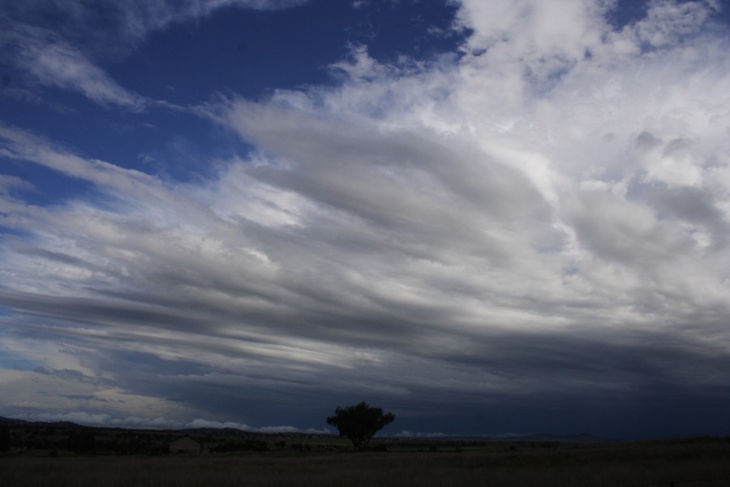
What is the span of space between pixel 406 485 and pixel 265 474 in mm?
10614

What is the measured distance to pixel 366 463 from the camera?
43656mm

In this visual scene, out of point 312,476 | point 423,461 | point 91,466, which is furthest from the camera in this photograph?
point 423,461

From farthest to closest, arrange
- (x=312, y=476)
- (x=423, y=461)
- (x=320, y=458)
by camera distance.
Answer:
1. (x=320, y=458)
2. (x=423, y=461)
3. (x=312, y=476)

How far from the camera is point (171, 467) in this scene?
126ft

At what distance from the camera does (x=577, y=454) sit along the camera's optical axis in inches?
1688

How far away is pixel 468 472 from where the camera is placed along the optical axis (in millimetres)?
32469

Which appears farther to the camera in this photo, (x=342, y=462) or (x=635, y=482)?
(x=342, y=462)

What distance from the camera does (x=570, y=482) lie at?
23.8m

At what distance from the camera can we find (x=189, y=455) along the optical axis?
207 ft

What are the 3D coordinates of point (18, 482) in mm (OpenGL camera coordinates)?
(-14954, -10302, -25547)

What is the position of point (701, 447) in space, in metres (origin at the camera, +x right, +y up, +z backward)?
(23.87, -14.48, -42.06)

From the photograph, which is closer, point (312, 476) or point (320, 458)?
point (312, 476)

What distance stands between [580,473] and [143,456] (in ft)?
155

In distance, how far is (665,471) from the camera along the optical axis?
98.8 ft

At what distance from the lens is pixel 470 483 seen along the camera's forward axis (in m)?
25.2

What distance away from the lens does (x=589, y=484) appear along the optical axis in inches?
915

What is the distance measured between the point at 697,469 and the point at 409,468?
608 inches

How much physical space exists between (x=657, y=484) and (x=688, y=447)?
1114 inches

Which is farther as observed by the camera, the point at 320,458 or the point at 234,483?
the point at 320,458

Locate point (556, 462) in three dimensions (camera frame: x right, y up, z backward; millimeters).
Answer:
(13009, -14887, -40344)

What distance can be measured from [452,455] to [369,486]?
27.3 m

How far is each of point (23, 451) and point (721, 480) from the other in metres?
75.7
